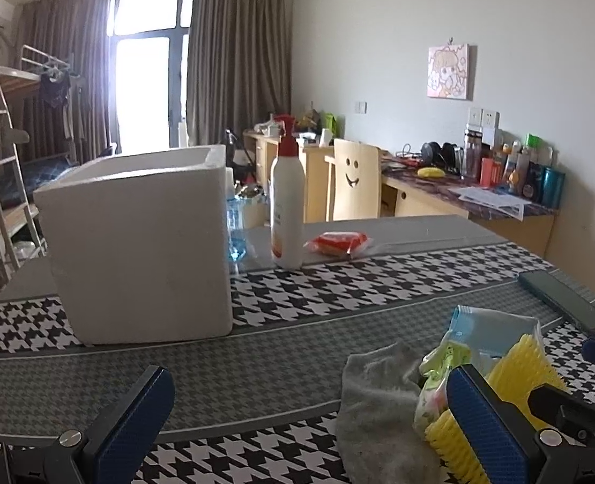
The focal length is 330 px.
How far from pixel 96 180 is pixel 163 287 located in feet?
0.353

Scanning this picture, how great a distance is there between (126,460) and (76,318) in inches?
9.98

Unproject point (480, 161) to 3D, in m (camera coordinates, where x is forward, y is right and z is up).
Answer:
(1.171, 0.737, 0.341)

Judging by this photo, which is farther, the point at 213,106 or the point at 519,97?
the point at 213,106

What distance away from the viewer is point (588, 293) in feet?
1.256

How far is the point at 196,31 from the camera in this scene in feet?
9.906

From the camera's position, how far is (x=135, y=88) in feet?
10.333

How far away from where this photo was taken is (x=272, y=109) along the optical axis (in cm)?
362.2

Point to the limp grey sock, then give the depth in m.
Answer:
(385, 440), 0.187 m

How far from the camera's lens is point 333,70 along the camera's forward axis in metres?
2.572

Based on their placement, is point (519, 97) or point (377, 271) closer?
point (377, 271)

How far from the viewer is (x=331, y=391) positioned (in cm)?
24.1

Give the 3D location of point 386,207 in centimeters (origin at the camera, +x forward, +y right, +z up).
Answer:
(121.7, 33.4, 13.4)

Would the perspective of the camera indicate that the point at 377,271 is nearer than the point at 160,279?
No

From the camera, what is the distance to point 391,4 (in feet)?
5.554

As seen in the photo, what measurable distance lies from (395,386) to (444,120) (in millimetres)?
1625

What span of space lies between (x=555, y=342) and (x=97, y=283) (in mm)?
480

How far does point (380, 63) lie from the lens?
1.946 metres

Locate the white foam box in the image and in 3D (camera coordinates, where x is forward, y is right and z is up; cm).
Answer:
(141, 249), at (24.9, -12.7, -0.4)
